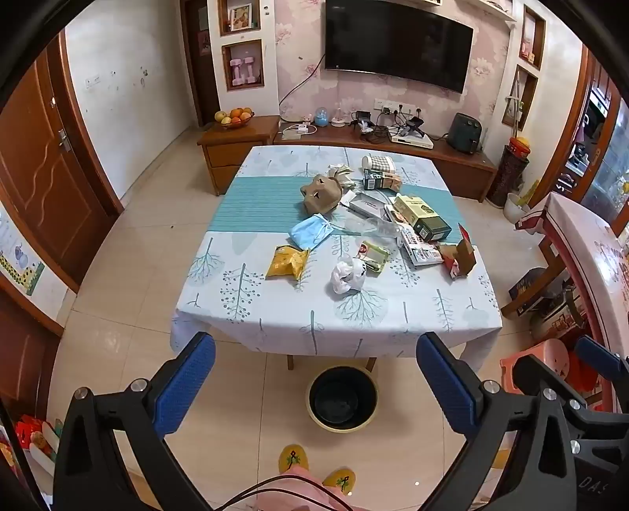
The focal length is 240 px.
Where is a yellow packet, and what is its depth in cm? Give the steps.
Pixel: (286, 262)
Endpoints: (272, 259), (304, 268)
Span in pixels = √((304 − 272)² + (268 − 259)²) = 33 px
Physical span ≈ 6.2 cm
Distance from the camera = focal length × physical span ÷ span in pixels = 240 × 6.2 ÷ 33 = 45.1 cm
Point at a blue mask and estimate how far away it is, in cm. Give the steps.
Pixel: (311, 232)
Endpoints: (302, 221), (320, 243)
Span in pixels = √((320 − 302)² + (243 − 221)²) = 28 px
Physical span ≈ 5.9 cm
Distance from the camera = focal length × physical span ÷ span in pixels = 240 × 5.9 ÷ 28 = 50.6 cm
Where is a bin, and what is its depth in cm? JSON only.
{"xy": [342, 399], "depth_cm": 87.6}
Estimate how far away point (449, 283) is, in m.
0.45
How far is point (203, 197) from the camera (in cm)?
167.7
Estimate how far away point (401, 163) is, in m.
0.73
